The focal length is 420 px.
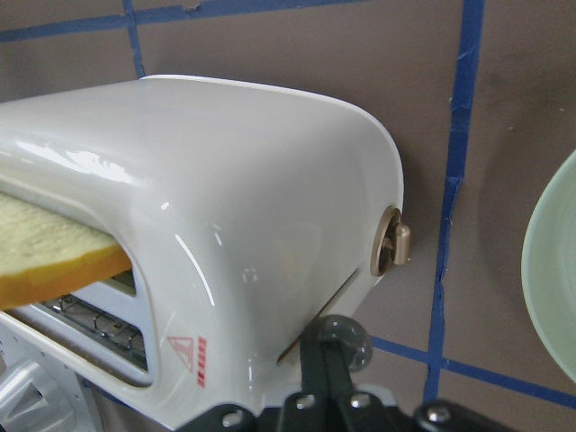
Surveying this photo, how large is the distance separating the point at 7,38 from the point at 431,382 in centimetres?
49.7

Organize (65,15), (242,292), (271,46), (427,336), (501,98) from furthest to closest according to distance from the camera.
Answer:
1. (65,15)
2. (427,336)
3. (271,46)
4. (501,98)
5. (242,292)

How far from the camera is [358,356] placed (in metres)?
0.156

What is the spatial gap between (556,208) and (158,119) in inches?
7.80

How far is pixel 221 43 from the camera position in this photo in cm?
28.6

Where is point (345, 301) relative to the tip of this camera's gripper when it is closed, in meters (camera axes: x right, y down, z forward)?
(0.013, -0.018, 0.036)

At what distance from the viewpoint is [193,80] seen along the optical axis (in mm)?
292

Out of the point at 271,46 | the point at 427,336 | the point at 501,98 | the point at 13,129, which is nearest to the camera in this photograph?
the point at 13,129

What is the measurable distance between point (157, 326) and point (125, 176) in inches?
2.24

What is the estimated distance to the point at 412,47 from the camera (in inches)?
8.91

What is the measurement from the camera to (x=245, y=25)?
10.71 inches

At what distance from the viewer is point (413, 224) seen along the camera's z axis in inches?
10.43

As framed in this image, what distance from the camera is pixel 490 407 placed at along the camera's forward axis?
287mm

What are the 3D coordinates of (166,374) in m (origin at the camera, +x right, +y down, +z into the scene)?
(-0.050, 0.064, 0.166)

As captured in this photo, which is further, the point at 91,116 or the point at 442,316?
the point at 442,316

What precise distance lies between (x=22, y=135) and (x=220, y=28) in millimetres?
156

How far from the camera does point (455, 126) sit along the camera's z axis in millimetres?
231

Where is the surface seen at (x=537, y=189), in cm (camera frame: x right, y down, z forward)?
(13.1, -1.3, 22.2)

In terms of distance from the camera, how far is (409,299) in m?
0.288

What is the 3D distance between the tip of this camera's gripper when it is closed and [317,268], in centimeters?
3.8

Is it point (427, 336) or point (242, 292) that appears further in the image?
point (427, 336)

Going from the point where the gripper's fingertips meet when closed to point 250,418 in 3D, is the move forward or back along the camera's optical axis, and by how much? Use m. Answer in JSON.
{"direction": "back", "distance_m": 0.054}

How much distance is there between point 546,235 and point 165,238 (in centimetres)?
18.8

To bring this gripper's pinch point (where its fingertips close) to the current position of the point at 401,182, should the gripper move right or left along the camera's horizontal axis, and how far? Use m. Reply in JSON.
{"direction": "right", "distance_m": 0.052}

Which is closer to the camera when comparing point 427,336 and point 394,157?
point 394,157

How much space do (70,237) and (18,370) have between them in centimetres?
70.1

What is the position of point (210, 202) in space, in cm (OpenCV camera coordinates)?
(-2.7, -0.4, 13.6)
